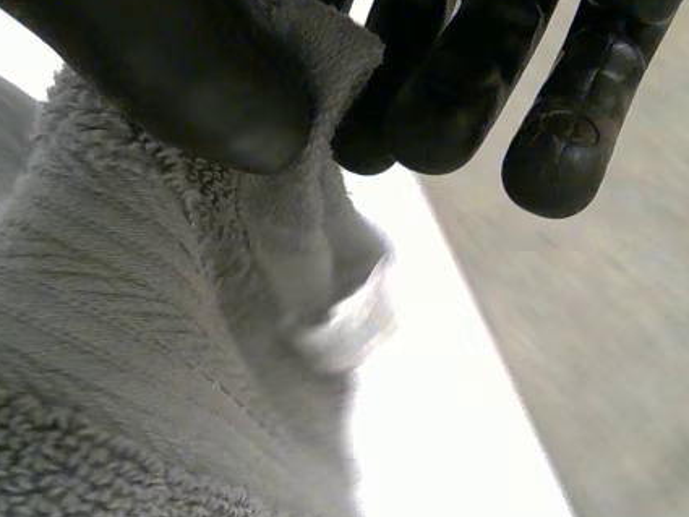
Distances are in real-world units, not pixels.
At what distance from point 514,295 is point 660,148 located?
20.3 centimetres

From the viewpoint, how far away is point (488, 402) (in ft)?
1.883

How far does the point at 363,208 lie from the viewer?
593 mm

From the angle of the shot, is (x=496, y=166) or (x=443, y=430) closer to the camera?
(x=443, y=430)

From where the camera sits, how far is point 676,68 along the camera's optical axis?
2.032ft

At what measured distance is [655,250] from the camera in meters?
0.591

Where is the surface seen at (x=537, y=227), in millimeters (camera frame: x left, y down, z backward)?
(-203, -33, -671)

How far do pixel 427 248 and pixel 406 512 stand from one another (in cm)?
31.7

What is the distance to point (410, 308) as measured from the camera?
55.7 centimetres

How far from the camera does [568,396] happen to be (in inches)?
23.98

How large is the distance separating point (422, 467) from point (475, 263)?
31.3cm

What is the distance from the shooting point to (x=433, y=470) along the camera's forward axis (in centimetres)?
44.6

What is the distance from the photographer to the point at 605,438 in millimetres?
579

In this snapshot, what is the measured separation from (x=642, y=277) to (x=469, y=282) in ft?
0.584

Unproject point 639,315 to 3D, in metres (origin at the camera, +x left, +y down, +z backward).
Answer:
(-0.271, 0.052, -0.587)

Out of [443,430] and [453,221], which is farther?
[453,221]

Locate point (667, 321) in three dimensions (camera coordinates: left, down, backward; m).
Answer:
(-0.289, 0.056, -0.571)

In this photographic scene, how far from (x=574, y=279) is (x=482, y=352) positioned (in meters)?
0.117

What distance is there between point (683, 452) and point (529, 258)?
0.744ft

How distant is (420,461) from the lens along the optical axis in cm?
44.2
